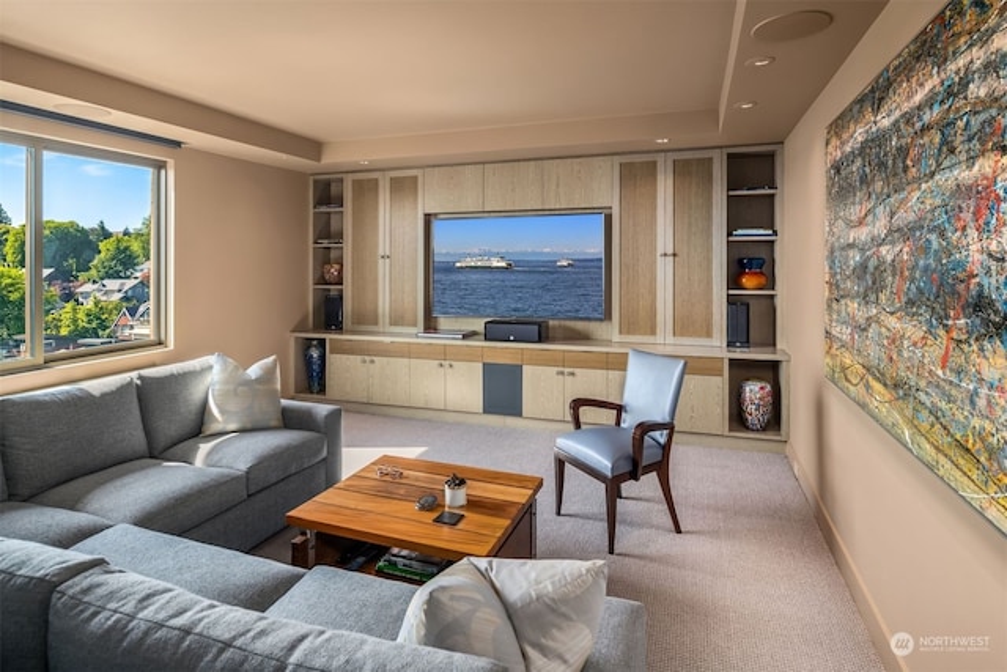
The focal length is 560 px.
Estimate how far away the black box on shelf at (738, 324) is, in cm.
453.5
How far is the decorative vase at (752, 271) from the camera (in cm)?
456.6
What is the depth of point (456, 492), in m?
2.291
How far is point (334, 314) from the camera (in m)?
5.930
